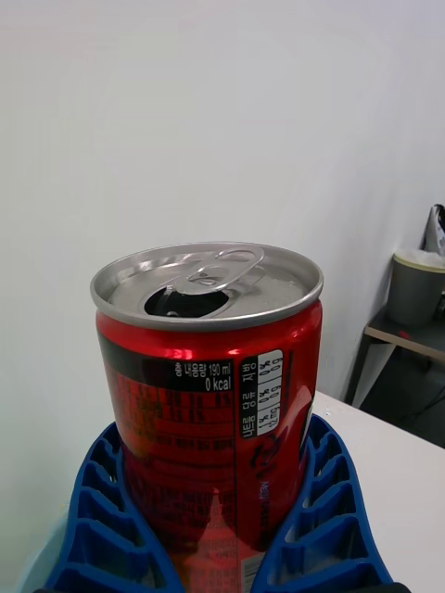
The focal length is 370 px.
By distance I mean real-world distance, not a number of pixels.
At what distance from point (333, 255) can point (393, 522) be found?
18.97 inches

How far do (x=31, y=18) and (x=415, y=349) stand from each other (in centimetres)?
131.4

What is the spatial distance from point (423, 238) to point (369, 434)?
1504 millimetres

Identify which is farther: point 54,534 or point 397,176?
point 397,176

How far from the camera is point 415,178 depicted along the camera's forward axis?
4.007 ft

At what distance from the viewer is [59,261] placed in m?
0.271

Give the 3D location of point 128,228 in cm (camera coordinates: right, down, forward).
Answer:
(-8.0, -6.0, 31.3)

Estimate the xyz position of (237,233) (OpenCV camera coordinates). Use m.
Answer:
(0.020, -0.081, 0.451)

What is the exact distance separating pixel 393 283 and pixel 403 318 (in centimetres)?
13.7

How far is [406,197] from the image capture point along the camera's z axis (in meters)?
1.193

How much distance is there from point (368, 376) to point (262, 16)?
5.088 feet

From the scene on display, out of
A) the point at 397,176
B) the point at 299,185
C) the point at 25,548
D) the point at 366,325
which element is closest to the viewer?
the point at 25,548

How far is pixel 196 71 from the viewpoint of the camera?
0.321 meters

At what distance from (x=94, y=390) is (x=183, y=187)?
21.0cm

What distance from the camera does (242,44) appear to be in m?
0.357

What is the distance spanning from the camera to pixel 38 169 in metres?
0.239

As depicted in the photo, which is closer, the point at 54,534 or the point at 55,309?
the point at 54,534

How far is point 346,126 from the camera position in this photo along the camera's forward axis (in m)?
0.619

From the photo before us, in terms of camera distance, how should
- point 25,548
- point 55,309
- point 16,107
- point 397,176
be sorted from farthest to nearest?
point 397,176, point 25,548, point 55,309, point 16,107

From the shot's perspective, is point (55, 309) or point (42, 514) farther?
point (42, 514)

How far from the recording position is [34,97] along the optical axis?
224 mm

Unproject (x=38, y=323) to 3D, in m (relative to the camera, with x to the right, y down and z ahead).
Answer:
(-0.138, 0.019, 0.273)

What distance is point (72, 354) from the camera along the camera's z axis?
306 millimetres
